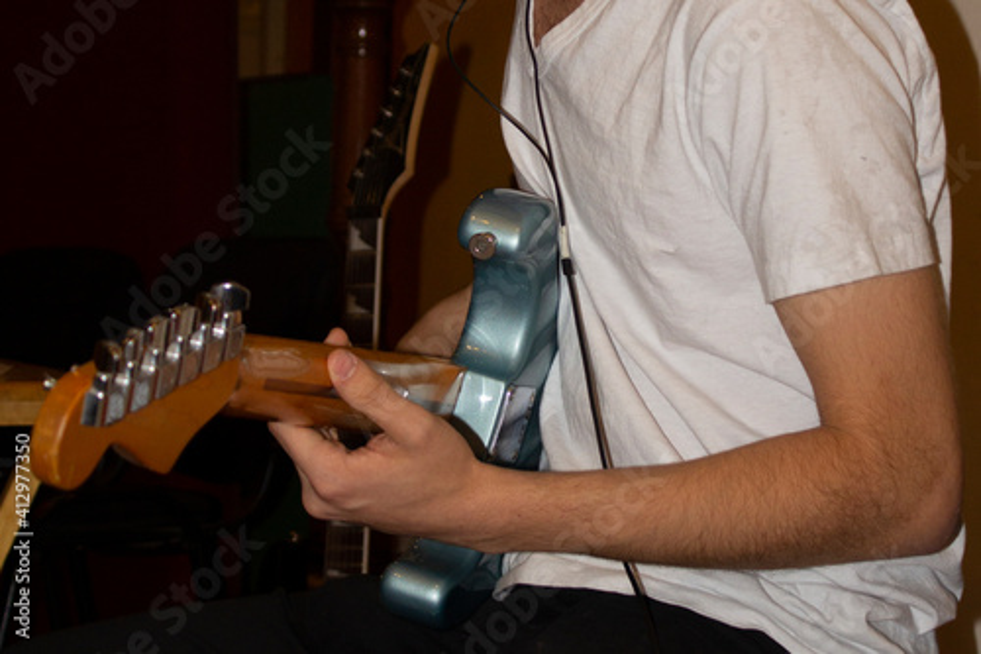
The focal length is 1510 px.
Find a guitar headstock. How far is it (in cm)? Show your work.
Location: (144, 391)
Opposite edges: (36, 472), (248, 303)
Size in pixels = √((248 - 36)² + (472 - 303)²) = 271 px
Physical size ≈ 14.9 cm
Distance = focal length × physical size / size in pixels = 1510 × 14.9 / 271 = 83.0 cm
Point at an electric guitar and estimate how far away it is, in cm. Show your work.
Location: (367, 248)
Opposite edges: (332, 574), (403, 59)
Size in pixels = √((403 - 332)² + (574 - 59)²) = 520 px
Physical size ≈ 56.3 cm
Distance = focal length × physical size / size in pixels = 1510 × 56.3 / 520 = 163.5 cm
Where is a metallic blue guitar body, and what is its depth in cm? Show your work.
Location: (489, 389)
Opposite edges: (438, 625), (532, 197)
Size in pixels = √((532 - 438)² + (625 - 197)²) = 438 px
Physical size ≈ 32.8 cm
Distance = focal length × physical size / size in pixels = 1510 × 32.8 / 438 = 113.1 cm
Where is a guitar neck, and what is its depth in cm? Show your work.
Location: (312, 387)
Opposite edges: (238, 383), (460, 383)
Size in pixels = 460 - 238 = 222 px
Physical size ≈ 13.6 cm
Distance = focal length × physical size / size in pixels = 1510 × 13.6 / 222 = 92.5 cm
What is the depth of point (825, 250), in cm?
87.0
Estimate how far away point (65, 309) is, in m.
2.023
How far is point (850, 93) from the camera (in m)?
0.885
